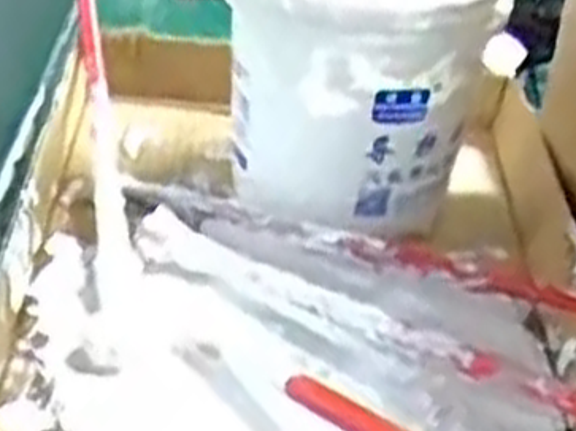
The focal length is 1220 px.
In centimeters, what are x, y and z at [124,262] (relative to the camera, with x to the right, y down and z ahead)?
(-6.9, 2.0, 52.0)

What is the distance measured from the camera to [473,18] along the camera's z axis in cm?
52.1

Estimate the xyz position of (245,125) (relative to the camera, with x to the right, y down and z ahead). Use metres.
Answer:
(-0.020, -0.042, 0.569)

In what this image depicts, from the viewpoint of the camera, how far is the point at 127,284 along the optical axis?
1.676 ft

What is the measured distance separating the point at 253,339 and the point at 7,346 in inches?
3.80

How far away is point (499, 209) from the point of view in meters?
0.608

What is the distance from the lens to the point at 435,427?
0.467m

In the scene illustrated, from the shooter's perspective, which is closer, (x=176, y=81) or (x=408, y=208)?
(x=408, y=208)

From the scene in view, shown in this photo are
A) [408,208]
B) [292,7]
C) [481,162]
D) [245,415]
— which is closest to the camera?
[245,415]

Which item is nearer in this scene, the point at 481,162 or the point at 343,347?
the point at 343,347

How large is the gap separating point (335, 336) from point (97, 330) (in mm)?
96

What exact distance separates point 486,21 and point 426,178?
0.268 feet

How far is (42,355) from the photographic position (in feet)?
1.574

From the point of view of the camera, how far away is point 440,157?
569mm

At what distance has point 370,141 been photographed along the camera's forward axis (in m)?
0.541

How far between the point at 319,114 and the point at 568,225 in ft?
0.406

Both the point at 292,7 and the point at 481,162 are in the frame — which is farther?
the point at 481,162

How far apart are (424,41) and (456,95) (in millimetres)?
48

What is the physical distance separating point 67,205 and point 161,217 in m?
0.061

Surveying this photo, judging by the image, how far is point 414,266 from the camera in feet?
1.708

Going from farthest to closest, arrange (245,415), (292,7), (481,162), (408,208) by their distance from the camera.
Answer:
(481,162)
(408,208)
(292,7)
(245,415)

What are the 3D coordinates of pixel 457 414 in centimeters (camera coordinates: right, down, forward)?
(6.6, 7.7, 47.1)

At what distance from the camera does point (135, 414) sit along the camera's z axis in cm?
45.6
